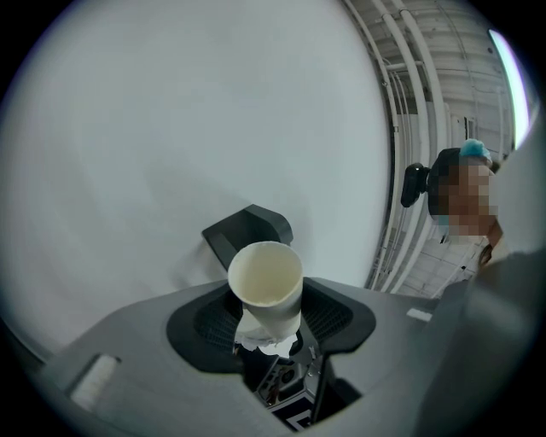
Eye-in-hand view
Estimate depth: the spot at pixel <237, 154>.
Answer: 19.7 centimeters
Seen from the camera, which is farther off, the spot at pixel <272, 214> or the spot at pixel <361, 235>?
Answer: The spot at pixel <361, 235>
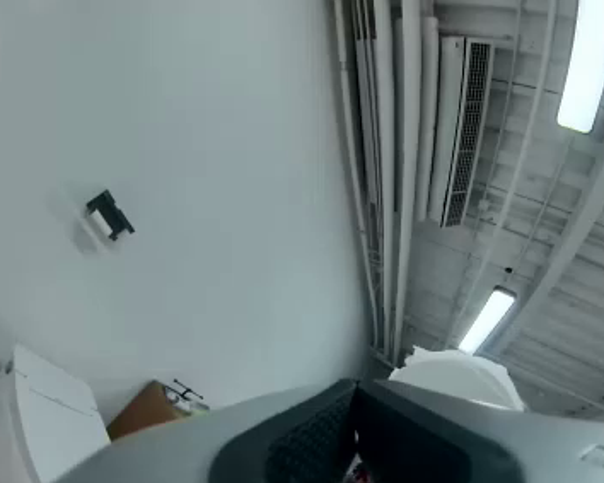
Estimate depth: the spot at pixel <335, 26>.
Answer: 146.8 centimeters
Seen from the camera, which is farther off, the spot at pixel <372, 57> or the spot at pixel <483, 285>?
Answer: The spot at pixel <483, 285>
